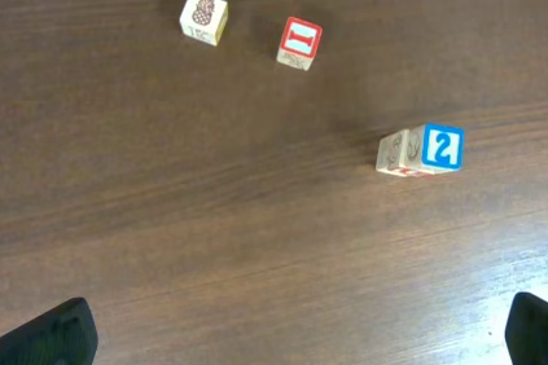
wrist-cam gripper alignment to the pineapple block at 204,18 ... Left 81 mm; up 33 mm
the pineapple block at 204,18 forward separation from fingertips along the gripper's axis ... 289 mm
